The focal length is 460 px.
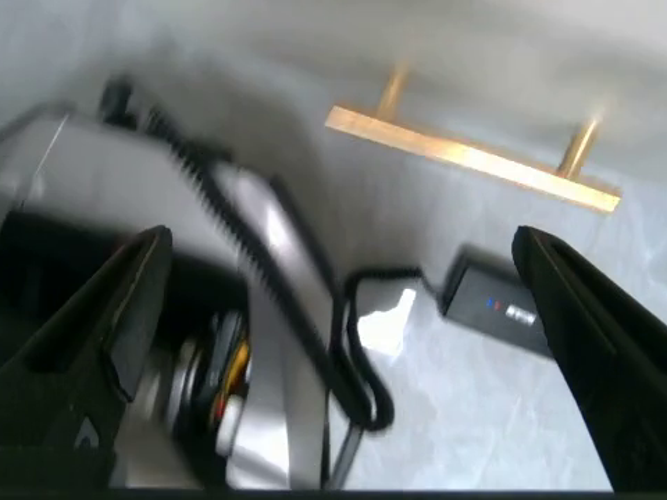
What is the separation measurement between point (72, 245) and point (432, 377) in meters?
0.555

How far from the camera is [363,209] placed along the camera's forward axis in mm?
671

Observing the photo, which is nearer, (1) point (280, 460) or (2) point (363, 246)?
(1) point (280, 460)

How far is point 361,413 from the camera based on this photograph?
49.3 cm

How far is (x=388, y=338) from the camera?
72.4 centimetres

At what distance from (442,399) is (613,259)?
0.333 m

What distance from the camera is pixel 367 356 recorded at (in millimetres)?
733

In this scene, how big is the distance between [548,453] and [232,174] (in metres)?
0.687

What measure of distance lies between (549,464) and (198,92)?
80.8 cm

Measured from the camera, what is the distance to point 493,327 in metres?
0.686

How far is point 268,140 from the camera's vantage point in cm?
64.5

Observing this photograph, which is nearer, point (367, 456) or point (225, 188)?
point (225, 188)

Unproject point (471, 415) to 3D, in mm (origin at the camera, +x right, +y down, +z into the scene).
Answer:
(225, 271, 749)

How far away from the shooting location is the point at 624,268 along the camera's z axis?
0.682 m

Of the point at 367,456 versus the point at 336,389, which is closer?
the point at 336,389

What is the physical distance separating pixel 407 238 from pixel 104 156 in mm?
423

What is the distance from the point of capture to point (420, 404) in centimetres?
75.1

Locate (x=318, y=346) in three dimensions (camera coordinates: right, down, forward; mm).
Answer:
(-15, 97, 455)

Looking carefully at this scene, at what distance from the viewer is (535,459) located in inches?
30.05

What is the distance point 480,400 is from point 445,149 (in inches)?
23.66

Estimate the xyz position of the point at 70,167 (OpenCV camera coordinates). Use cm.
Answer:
(-25.7, -8.1, 42.8)
